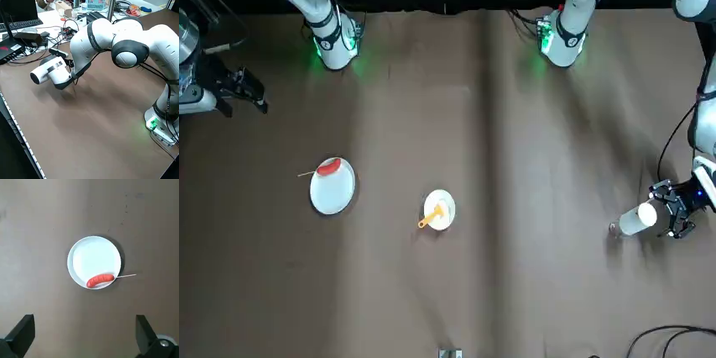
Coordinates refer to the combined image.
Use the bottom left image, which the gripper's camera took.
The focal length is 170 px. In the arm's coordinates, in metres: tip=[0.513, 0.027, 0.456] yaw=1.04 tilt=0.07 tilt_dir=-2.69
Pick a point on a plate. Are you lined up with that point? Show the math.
Plate: at (94, 245)
Spot straight below the gripper: (100, 262)
Gap right in the picture ≈ -0.022 m
Gap up in the picture ≈ 0.060 m
Picture right, in the arm's axes = (cos(yaw), sin(yaw)) = (cos(1.04), sin(1.04)) = (0.506, 0.862)
Picture up, in the arm's axes = (-sin(yaw), cos(yaw)) = (-0.862, 0.506)
Move = gap right * picture right + gap up * picture up = -0.022 * (0.506, 0.862) + 0.060 * (-0.862, 0.506) = (-0.063, 0.011) m
New position = tip + move = (0.513, 0.027) + (-0.063, 0.011) = (0.450, 0.038) m
Distance to move = sqrt((-0.063)^2 + 0.011^2) = 0.064 m
Lined up (within 0.02 m)? 0.064 >= 0.02, so no
